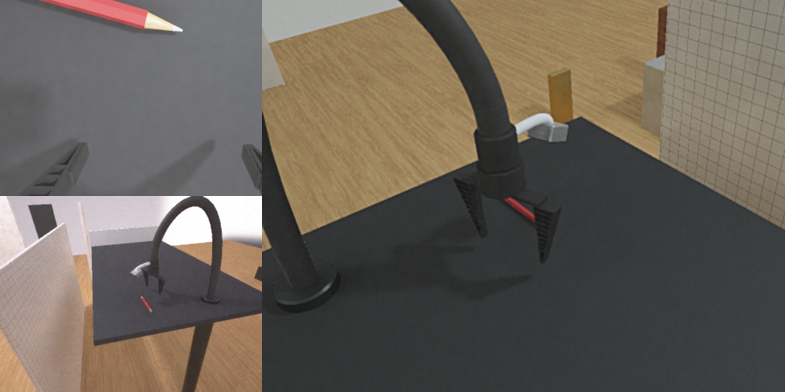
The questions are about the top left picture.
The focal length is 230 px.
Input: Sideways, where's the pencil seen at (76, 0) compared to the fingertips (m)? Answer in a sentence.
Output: For the fingers to line up with the pencil seen at (76, 0), the hand should shift 0.049 m left.
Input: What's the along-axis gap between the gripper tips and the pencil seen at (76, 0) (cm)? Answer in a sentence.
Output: The gripper's remaining advance to be level with the pencil seen at (76, 0) is 0.9 cm.
